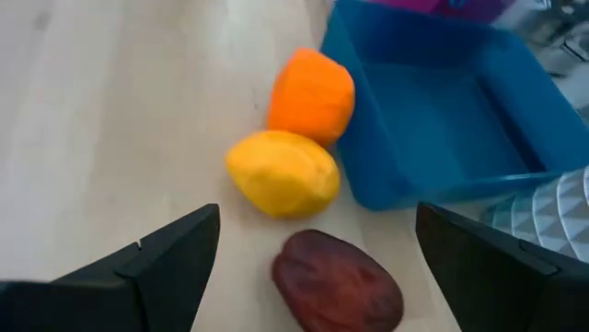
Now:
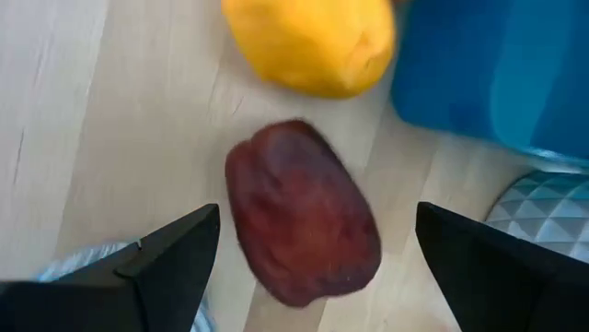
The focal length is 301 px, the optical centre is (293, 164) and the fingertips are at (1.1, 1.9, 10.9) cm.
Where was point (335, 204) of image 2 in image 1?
[353, 265]
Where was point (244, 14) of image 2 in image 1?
[251, 182]
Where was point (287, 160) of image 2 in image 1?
[309, 249]
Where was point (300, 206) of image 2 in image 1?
[331, 275]
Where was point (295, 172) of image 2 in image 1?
[318, 255]
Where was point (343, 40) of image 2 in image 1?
[308, 173]
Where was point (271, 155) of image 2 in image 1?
[299, 254]
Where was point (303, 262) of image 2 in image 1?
[347, 311]
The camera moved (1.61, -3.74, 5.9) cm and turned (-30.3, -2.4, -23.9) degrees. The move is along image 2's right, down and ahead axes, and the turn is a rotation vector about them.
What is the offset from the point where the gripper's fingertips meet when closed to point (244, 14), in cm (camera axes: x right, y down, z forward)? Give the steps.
In image 1: (251, 182)
Lens distortion: small
Without the rotation = (251, 182) rotated by (30.3, 2.4, 23.9) degrees = (291, -3)
Parallax in x = 291 - 244 = 47 px
Pixels from centre = 291 - 293 = -2 px
Depth = (focal length * move right - pixels from centre * move ahead) / parallax = (301 * 1.61 - (-2) * 5.9) / 47 = (484.61 - (-11.8)) / 47 = 496.41 / 47 = 10.6 cm
Right of the camera = (x - centre x) * depth / focal length = (244 - 293) * 10.6 / 301 = -1.7 cm
Down from the camera = (y - centre y) * depth / focal length = (14 - 164) * 10.6 / 301 = -5.3 cm
From the fingertips = (right, down, depth) - fingertips = (-1.7, -5.3, 10.6) - (1.1, 1.9, 10.9) = (-2.8, -7.2, -0.3) cm
Between the fingers? no
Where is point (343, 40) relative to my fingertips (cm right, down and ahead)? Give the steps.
In image 1: (308, 173)
Lens distortion: small
Without the rotation = (308, 173) rotated by (30.3, 2.4, 23.9) degrees = (354, 15)
Parallax in y = 15 - 40 = -25 px
Pixels from centre = 15 - 164 = -149 px
Depth = (focal length * move down - pixels from centre * move ahead) / parallax = (301 * (-3.74) - (-149) * 5.9) / (-25) = (-1125.74 - (-879.1)) / (-25) = -246.64 / (-25) = 9.9 cm
Right of the camera = (x - centre x) * depth / focal length = (343 - 293) * 9.9 / 301 = 1.6 cm
Down from the camera = (y - centre y) * depth / focal length = (40 - 164) * 9.9 / 301 = -4.1 cm
From the fingertips = (right, down, depth) - fingertips = (1.6, -4.1, 9.9) - (1.1, 1.9, 10.9) = (0.5, -6.0, -1.0) cm
Between the fingers? no
